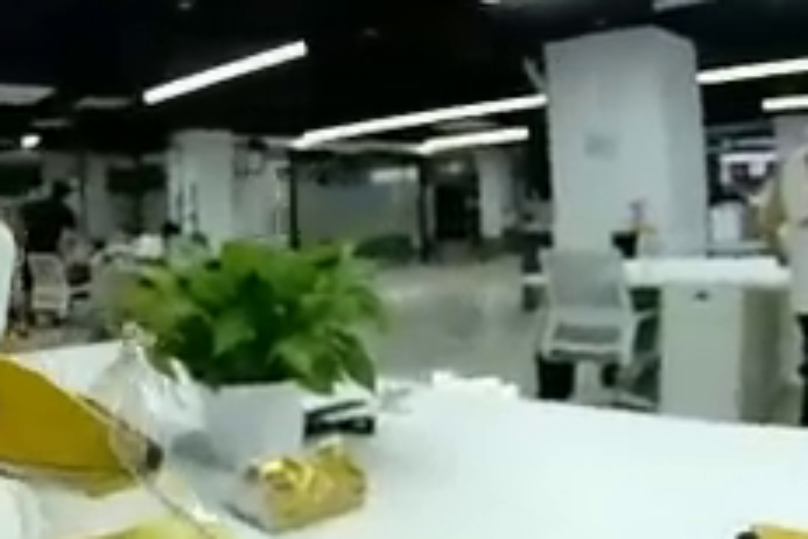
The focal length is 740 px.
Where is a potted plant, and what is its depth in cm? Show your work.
Location: (271, 323)
Edge pixels: (197, 377), (366, 266)
Apparent size = sqrt((366 - 197)^2 + (377 - 266)^2) = 202 px
Physical size ≈ 28.7 cm
Depth = focal length * physical size / apparent size = 740 * 28.7 / 202 = 105.1 cm
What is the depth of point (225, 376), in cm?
96.4
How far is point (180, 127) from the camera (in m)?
5.64
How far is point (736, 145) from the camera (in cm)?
531.1
